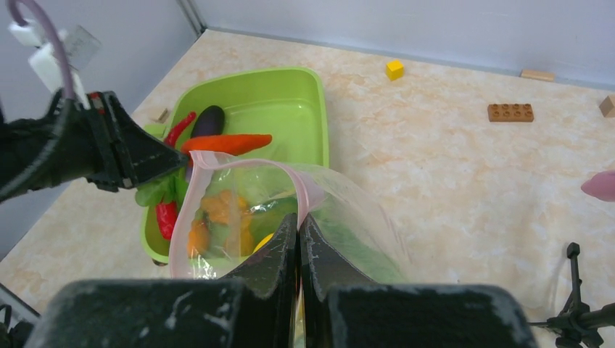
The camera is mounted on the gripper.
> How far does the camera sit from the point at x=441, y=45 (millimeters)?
About 610 millimeters from the camera.
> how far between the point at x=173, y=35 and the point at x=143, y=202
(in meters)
I get 0.621 meters.
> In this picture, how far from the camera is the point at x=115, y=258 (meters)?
Looks like 0.527 meters.
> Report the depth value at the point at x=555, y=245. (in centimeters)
That's 41.1 centimeters.
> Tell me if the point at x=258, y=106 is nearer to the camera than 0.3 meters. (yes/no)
no
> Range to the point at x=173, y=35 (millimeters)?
Maybe 820 millimeters.
